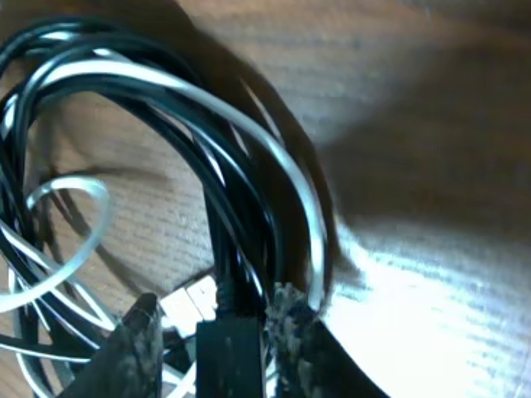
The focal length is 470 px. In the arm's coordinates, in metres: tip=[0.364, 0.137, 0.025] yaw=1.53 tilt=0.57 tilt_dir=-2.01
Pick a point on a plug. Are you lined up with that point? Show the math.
Plug: pixel (229, 336)
Going straight down, the gripper lands at: (222, 327)
Error right in the image ≈ 0.001 m
Error up in the image ≈ -0.002 m
Image right, in the arm's axes = (cos(yaw), sin(yaw)) = (cos(1.53), sin(1.53)) = (0.041, 0.999)
Image up, in the arm's axes = (-sin(yaw), cos(yaw)) = (-0.999, 0.041)
Move = error right × image right + error up × image up = 0.001 × (0.041, 0.999) + (-0.002) × (-0.999, 0.041) = (0.002, 0.001) m
Goal = tip + move = (0.364, 0.137) + (0.002, 0.001) = (0.366, 0.138) m
Distance to move = √(0.002² + 0.001²) = 0.002 m
Lined up (within 0.02 m)? 0.002 < 0.02, so yes
